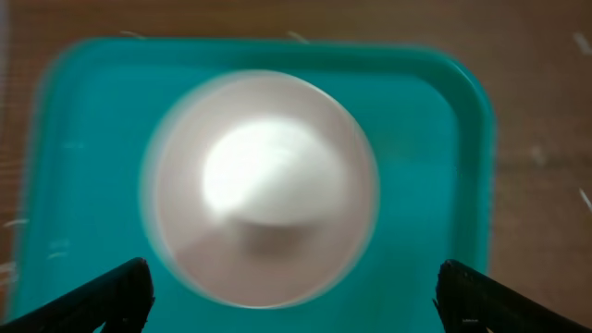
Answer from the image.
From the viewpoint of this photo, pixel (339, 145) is nineteen centimetres away.
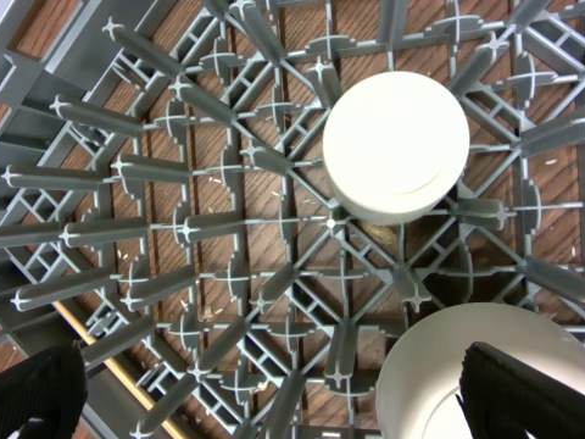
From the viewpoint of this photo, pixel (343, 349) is twenty-two centimetres away.
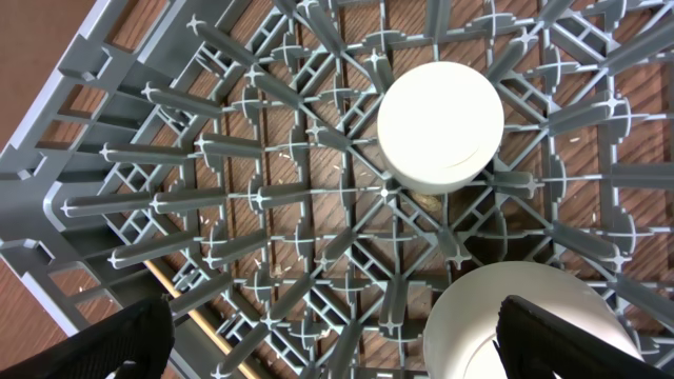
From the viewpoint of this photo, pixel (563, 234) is twenty-two centimetres away.
